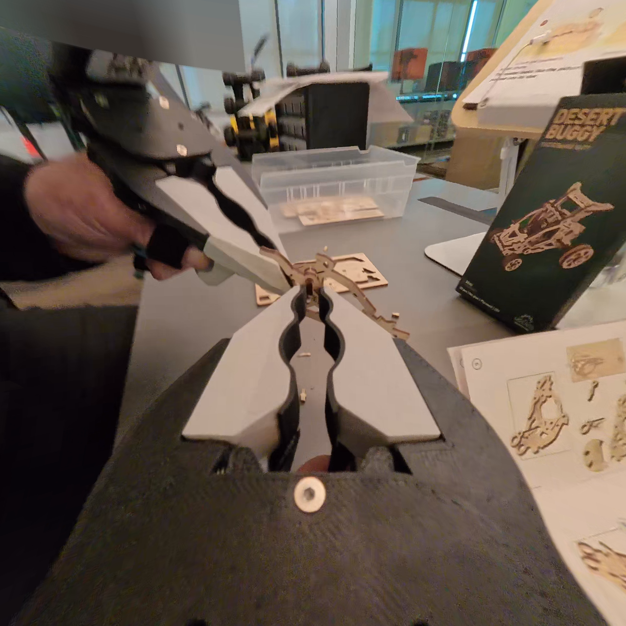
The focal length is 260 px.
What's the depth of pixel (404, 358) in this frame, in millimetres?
Looks like 86 millimeters.
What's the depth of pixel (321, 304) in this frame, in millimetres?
Looks like 126 millimeters.
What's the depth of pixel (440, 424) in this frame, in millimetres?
Looks like 66 millimeters.
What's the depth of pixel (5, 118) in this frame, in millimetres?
Looks like 3113 millimeters.
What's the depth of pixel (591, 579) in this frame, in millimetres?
Looks like 121 millimeters.
